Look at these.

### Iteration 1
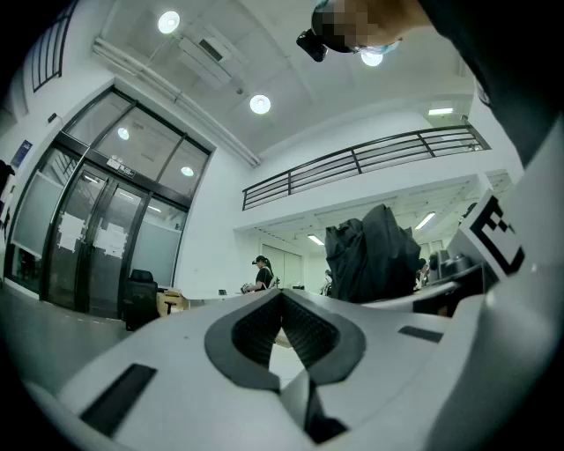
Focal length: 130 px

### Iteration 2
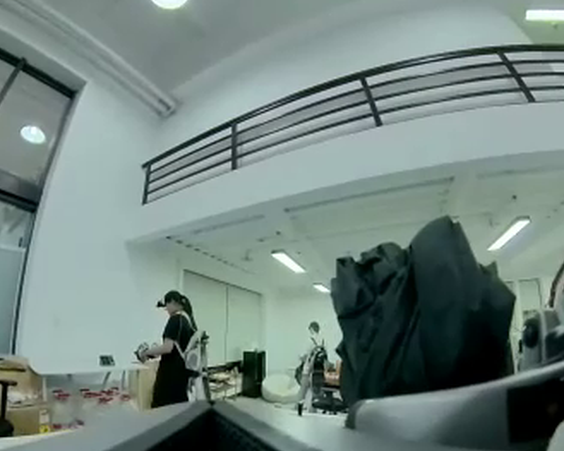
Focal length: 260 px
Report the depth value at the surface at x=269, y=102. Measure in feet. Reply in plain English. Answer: In this image, the depth of the surface at x=269, y=102 is roughly 10.3 ft.
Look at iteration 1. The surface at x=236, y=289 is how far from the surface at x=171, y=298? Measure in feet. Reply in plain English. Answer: A straight line from the surface at x=171, y=298 to the surface at x=236, y=289 would be 5.5 ft long.
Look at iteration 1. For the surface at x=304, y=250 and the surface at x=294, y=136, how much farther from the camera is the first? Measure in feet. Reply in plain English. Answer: Along the optical axis, the surface at x=304, y=250 is offset behind the surface at x=294, y=136 by 10.3 ft.
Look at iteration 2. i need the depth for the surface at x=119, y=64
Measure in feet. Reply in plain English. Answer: From where the picture was taken, the surface at x=119, y=64 is about 10.1 ft away.
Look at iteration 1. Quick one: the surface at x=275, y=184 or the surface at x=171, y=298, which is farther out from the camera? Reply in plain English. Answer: From the camera's viewpoint, the farther of the surface at x=171, y=298 and the surface at x=275, y=184 is the surface at x=275, y=184.
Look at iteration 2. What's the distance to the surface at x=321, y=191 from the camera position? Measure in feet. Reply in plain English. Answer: Looking through the camera, the surface at x=321, y=191 is about 7.8 ft away.
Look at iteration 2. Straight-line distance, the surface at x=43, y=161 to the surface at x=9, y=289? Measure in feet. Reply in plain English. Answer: From the surface at x=43, y=161 to the surface at x=9, y=289 it is 5.5 ft.
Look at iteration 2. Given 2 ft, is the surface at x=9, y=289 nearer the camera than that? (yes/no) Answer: no
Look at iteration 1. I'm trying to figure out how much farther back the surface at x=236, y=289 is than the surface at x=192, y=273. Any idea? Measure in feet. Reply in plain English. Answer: Compared with the surface at x=192, y=273, the surface at x=236, y=289 is farther from the lens by 2.6 ft.
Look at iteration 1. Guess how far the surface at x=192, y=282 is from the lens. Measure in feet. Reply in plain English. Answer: From where the picture was taken, the surface at x=192, y=282 is about 7.5 ft away.
